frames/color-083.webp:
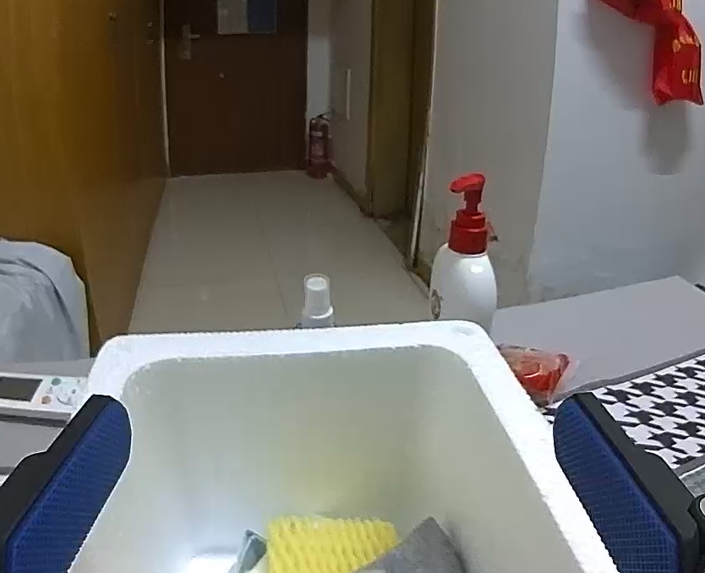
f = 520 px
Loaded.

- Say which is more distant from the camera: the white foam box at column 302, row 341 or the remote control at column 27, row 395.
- The remote control.
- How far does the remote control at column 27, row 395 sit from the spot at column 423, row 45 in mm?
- 2146 millimetres.
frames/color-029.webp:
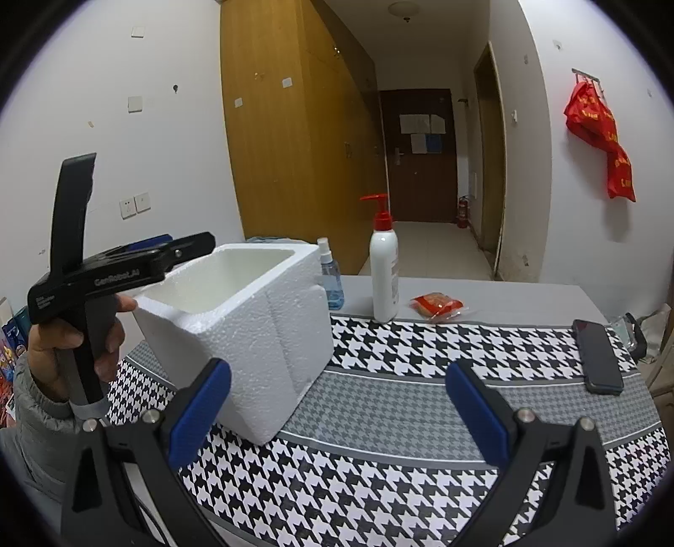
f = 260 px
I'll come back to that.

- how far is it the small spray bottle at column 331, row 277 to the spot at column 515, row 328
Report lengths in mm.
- 330 millimetres.
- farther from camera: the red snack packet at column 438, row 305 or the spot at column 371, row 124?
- The spot at column 371, row 124.
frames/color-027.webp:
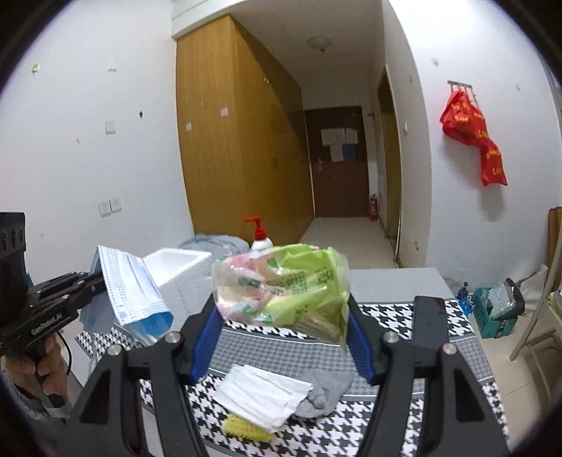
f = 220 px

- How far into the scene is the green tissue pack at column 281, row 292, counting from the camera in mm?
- 89 millimetres.
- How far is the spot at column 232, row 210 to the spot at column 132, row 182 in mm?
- 799 millimetres.
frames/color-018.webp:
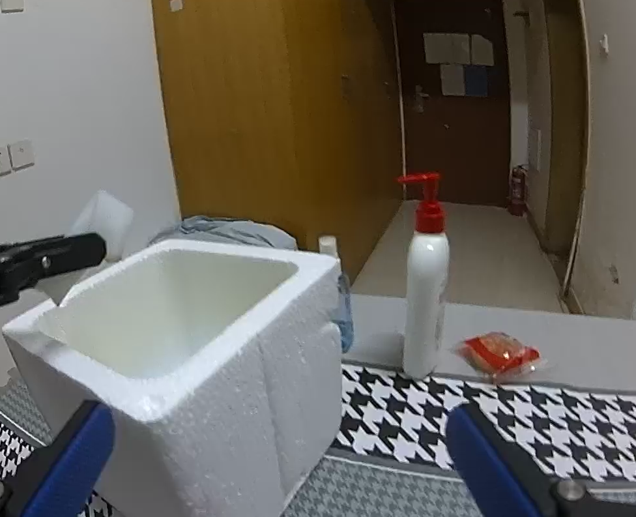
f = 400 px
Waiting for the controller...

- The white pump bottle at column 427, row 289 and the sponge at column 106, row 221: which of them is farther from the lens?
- The white pump bottle.
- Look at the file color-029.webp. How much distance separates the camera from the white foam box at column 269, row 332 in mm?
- 222 millimetres.
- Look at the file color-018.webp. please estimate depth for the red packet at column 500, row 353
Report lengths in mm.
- 378 millimetres.
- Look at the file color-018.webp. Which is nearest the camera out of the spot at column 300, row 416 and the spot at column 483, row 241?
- The spot at column 300, row 416.
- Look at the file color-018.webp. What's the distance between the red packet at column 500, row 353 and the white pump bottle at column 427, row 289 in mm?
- 119 millimetres.
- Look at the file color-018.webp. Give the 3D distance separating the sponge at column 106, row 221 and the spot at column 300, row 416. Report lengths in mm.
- 172 millimetres.
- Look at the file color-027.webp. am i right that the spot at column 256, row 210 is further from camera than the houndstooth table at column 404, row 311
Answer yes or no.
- Yes.
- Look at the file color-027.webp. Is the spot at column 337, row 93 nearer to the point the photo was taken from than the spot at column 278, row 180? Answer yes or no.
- No.
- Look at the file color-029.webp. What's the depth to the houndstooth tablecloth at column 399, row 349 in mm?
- 354 millimetres.
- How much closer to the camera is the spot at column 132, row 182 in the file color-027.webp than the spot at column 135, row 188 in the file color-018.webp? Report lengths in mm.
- 256 millimetres.
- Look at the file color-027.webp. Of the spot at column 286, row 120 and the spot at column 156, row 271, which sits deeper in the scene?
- The spot at column 286, row 120.
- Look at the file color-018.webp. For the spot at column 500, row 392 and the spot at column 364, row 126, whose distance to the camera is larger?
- The spot at column 364, row 126.
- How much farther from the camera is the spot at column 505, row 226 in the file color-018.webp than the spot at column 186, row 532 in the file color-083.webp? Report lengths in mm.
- 2808 millimetres.
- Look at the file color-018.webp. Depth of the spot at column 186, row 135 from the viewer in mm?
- 1544 millimetres.
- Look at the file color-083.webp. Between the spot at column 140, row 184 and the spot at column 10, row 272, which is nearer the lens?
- The spot at column 10, row 272.
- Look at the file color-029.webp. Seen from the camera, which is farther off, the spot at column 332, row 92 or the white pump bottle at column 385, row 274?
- The spot at column 332, row 92.
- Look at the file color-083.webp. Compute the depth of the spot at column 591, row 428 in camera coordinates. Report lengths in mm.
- 97 millimetres.
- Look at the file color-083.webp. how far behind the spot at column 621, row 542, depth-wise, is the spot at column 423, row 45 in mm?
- 2012 millimetres.
